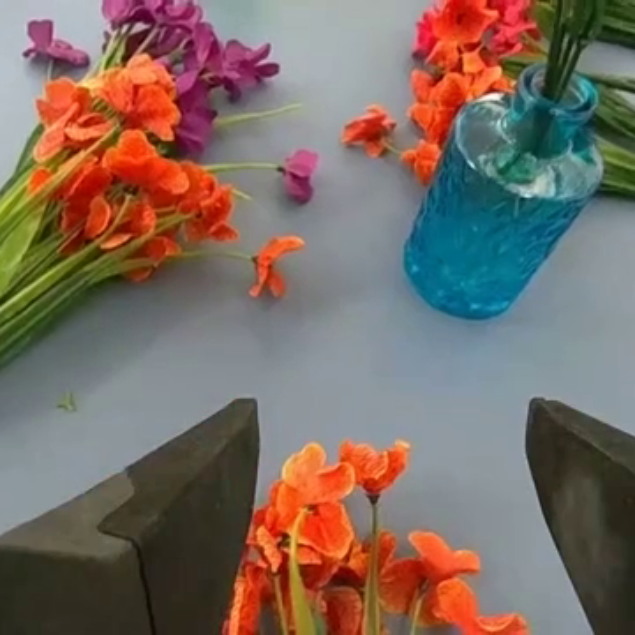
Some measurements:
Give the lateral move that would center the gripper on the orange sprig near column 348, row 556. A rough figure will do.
left: 0.01 metres
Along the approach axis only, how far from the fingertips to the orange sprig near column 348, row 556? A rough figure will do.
0.06 metres
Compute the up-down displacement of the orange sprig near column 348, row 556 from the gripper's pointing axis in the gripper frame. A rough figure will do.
down: 0.09 metres
